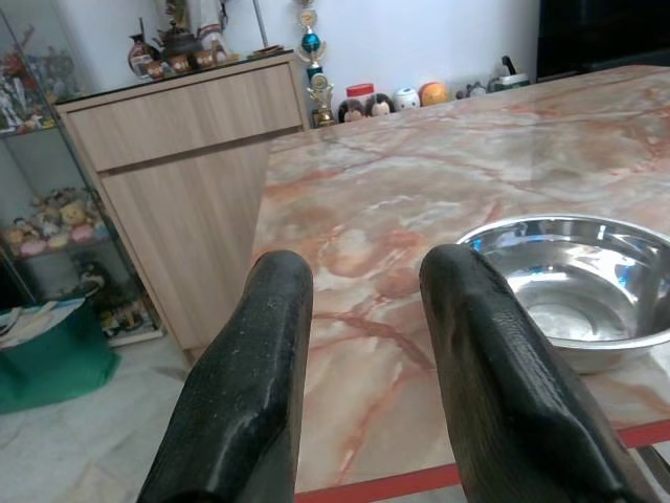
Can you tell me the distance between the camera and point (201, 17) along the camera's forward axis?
1.37 meters

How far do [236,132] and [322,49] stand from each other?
2.188ft

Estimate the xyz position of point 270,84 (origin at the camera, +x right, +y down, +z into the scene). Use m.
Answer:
(-0.163, -0.406, 1.050)

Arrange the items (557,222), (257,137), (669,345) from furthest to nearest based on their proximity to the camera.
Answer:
1. (257,137)
2. (557,222)
3. (669,345)

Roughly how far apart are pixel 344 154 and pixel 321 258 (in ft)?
1.25

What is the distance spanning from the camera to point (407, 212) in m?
0.50

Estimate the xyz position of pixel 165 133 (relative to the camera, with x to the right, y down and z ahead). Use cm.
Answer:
(-43.5, -29.2, 107.8)

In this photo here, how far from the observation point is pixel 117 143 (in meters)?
1.08

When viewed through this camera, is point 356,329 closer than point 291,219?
Yes

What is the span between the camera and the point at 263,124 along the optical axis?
1.09 meters

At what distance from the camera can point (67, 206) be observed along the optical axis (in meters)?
1.53

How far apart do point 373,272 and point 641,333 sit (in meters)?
0.21

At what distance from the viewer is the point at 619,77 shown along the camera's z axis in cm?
92.7

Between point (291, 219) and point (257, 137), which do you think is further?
point (257, 137)

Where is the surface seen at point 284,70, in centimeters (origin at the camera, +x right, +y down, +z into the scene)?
(-12.8, -43.4, 103.7)

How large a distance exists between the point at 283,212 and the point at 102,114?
2.430ft

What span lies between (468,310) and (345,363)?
234mm

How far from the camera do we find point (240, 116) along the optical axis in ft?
3.54

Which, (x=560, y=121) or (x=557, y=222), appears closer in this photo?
(x=557, y=222)

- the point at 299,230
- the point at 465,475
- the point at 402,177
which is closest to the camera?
the point at 465,475

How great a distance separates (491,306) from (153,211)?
4.047 feet

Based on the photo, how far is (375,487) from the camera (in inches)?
8.62

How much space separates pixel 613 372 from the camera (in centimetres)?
24.6
